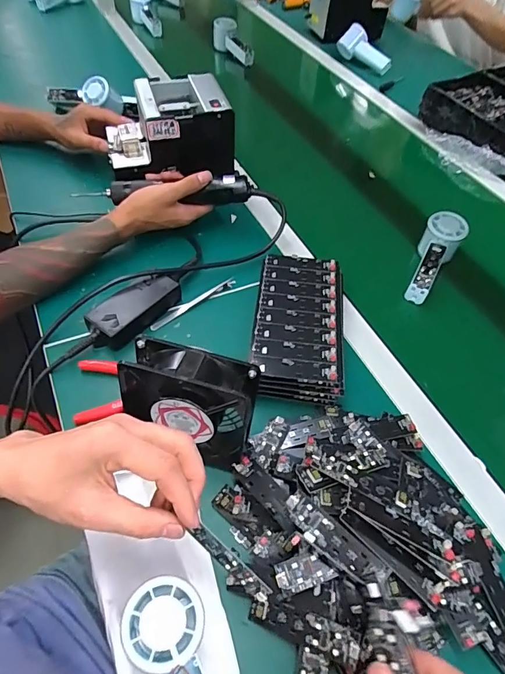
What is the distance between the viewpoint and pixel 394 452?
0.416 meters

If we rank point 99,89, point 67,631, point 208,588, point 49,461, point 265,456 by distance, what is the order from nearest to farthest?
point 49,461 < point 208,588 < point 265,456 < point 67,631 < point 99,89

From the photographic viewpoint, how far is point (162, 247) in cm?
63.1

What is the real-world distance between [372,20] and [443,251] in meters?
0.932

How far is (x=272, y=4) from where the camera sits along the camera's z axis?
1411 millimetres

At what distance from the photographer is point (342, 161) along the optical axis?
1555 millimetres

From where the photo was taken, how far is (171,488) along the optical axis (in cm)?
28.0

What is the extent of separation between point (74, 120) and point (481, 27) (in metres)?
1.111

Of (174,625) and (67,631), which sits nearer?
(174,625)

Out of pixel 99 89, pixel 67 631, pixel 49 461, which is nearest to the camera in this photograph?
pixel 49 461

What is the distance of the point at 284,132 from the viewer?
1448 millimetres

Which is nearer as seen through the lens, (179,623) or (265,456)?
(179,623)

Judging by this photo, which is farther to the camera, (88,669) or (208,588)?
(88,669)

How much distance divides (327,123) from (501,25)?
50.9cm

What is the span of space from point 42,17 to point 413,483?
5.636 ft

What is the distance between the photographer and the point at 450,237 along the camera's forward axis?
0.613 meters

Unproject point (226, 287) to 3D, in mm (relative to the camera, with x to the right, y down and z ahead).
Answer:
(-36, -68, 583)

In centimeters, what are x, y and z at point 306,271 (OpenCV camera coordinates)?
(7.1, -8.6, 55.9)

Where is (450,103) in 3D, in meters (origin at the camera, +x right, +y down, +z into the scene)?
(0.405, -0.477, 0.869)

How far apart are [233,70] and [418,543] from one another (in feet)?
4.279

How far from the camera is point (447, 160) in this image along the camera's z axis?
2.795 ft

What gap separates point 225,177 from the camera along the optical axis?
1.963 ft

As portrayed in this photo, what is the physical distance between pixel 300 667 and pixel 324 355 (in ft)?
0.905
